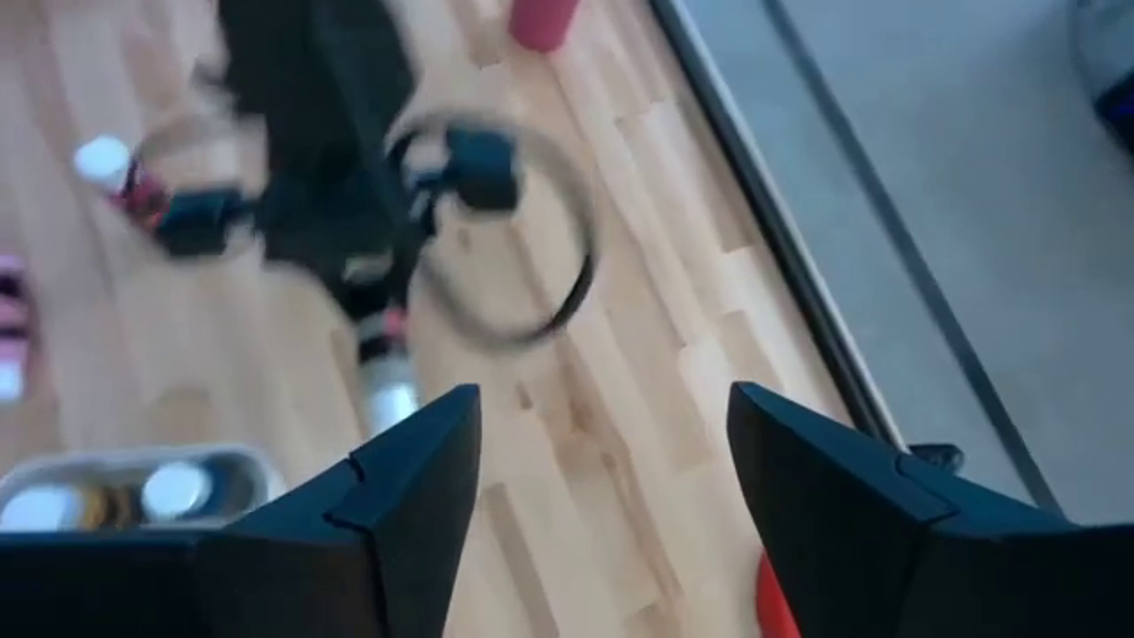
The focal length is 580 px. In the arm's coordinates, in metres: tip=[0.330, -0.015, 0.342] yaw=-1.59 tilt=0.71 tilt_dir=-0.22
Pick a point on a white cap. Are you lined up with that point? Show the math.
White cap: at (100, 158)
Spot straight below the gripper: (497, 486)
Error right in the image ~ -0.259 m
Error up in the image ~ 0.183 m
Image right, in the arm's axes = (cos(yaw), sin(yaw)) = (cos(-1.59), sin(-1.59)) = (-0.019, -1.000)
Image up, in the arm's axes = (-sin(yaw), cos(yaw)) = (1.000, -0.019)
Move = error right * image right + error up * image up = -0.259 * (-0.019, -1.000) + 0.183 * (1.000, -0.019) = (0.188, 0.256) m
Target = tip + move = (0.330, -0.015) + (0.188, 0.256) = (0.518, 0.241) m
Length of the move = sqrt(0.188**2 + 0.256**2) = 0.318 m
Lined up (within 0.02 m)? 0.318 >= 0.02, so no
